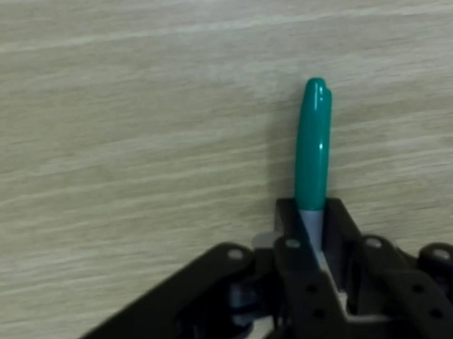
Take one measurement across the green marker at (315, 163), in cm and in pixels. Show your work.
Real span ≈ 1.2 cm
Endpoints: (295, 162), (327, 164)
Span in pixels = √((327 − 295)² + (164 − 162)²) = 32 px
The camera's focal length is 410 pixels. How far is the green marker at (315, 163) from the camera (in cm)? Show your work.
Depth = focal length × real span / span in pixels = 410 × 1.2 / 32 = 15.4 cm
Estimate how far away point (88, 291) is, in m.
0.180
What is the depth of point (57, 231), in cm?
17.4
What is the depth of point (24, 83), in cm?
16.1
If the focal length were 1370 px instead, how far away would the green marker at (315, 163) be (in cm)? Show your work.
Depth = focal length × real span / span in pixels = 1370 × 1.2 / 32 = 51.4 cm
